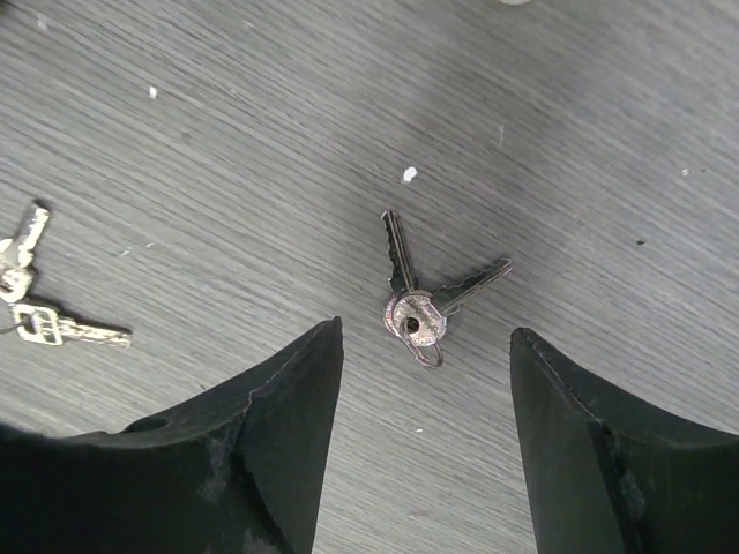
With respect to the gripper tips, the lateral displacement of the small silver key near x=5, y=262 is 14cm to the left.
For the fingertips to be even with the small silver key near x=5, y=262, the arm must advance 3cm.
